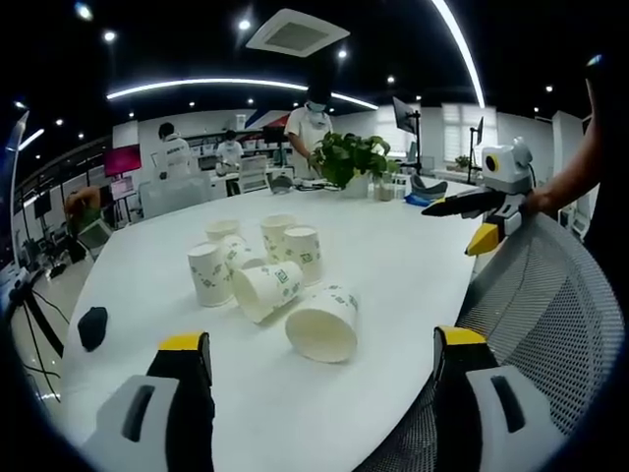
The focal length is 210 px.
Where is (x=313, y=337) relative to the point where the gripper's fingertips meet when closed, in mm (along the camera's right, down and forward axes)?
(-3, 52, 67)

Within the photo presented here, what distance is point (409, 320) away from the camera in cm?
24.1

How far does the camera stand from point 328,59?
9.678 ft

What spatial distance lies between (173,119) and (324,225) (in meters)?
5.476

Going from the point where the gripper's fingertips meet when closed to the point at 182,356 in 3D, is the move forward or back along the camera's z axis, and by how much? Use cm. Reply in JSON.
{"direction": "back", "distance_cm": 5.8}

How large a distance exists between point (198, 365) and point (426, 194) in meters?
0.858

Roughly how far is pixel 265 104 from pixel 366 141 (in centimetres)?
579.8

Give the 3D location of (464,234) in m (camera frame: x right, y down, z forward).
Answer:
(0.414, -0.002, 0.487)

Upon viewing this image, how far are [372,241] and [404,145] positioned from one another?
568.6cm

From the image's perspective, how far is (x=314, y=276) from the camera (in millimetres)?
331

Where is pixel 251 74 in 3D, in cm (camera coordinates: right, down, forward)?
(-136.8, -324.2, 308.5)

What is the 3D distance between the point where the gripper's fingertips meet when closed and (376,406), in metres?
0.122

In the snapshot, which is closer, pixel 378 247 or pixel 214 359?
pixel 214 359

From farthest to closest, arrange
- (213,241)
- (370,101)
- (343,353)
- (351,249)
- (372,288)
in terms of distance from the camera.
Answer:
(370,101) > (351,249) > (213,241) > (372,288) > (343,353)

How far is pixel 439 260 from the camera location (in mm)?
376

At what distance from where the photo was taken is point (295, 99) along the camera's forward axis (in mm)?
5225

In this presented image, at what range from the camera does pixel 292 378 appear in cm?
17.6

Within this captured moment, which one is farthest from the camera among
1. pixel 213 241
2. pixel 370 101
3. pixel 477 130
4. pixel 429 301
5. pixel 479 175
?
pixel 370 101

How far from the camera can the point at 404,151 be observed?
510.9cm

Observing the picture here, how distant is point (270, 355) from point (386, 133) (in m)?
6.291

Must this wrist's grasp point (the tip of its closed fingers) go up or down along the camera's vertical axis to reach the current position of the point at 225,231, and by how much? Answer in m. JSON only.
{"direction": "up", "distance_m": 0.057}

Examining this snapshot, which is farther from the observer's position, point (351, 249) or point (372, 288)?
point (351, 249)

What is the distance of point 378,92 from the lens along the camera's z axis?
4.391 m

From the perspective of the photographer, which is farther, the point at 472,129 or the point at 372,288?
the point at 472,129

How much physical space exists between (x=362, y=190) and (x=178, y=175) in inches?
83.63

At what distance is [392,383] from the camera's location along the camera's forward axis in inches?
6.26

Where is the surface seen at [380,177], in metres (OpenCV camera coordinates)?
(0.263, -0.246, 0.834)
